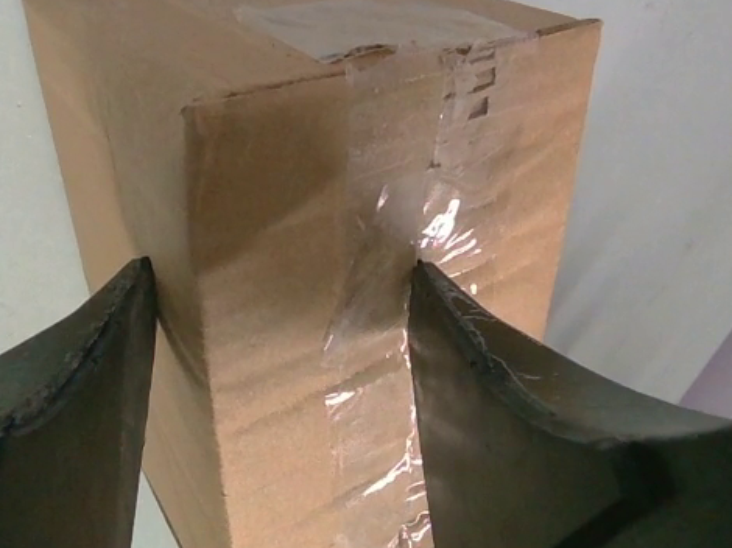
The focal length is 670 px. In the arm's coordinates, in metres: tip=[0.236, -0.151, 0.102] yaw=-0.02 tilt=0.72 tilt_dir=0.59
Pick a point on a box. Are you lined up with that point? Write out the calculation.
Box: pixel (318, 111)
Going straight down, the gripper lands at: (286, 278)
Error right in the image ≈ -0.005 m (measured in the arm's xy plane; from this camera angle, the point appears right of the landing spot)
Error up in the image ≈ 0.046 m
Image right, in the arm's axes = (cos(yaw), sin(yaw)) = (cos(-0.02), sin(-0.02)) = (1.000, -0.020)
Image up, in the arm's axes = (-sin(yaw), cos(yaw)) = (0.020, 1.000)
Move = error right * image right + error up * image up = -0.005 * (1.000, -0.020) + 0.046 * (0.020, 1.000) = (-0.004, 0.046) m
New position = tip + move = (0.236, -0.151) + (-0.004, 0.046) = (0.232, -0.105) m
Distance to move = sqrt((-0.004)^2 + 0.046^2) = 0.046 m
Lined up (within 0.02 m)? 0.046 >= 0.02, so no
